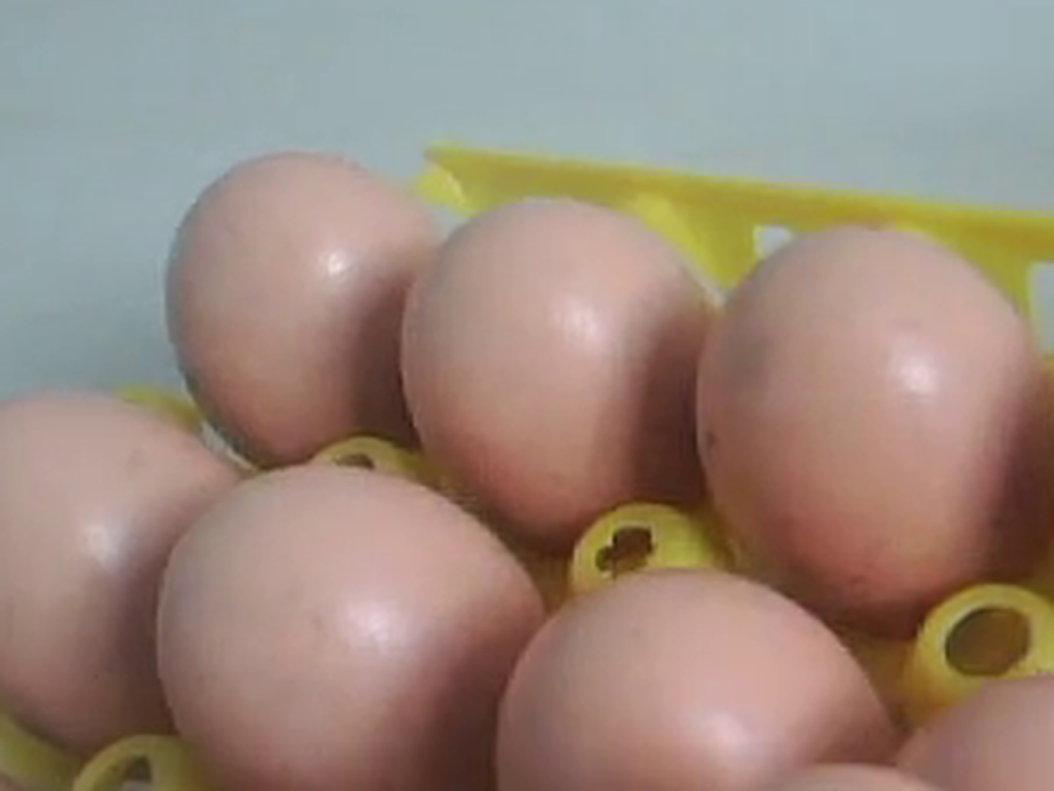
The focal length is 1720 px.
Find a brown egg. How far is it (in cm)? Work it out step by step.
Location: (880, 421)
Edge pixels: (784, 245), (959, 584)
Span in the image = √((959 − 784)² + (584 − 245)²) = 382 px
Actual span ≈ 4.3 cm
Depth = focal length × actual span ÷ span in the image = 1720 × 4.3 ÷ 382 = 19.4 cm
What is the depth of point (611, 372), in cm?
20.8
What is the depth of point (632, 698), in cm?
16.4
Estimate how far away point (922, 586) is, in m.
0.192
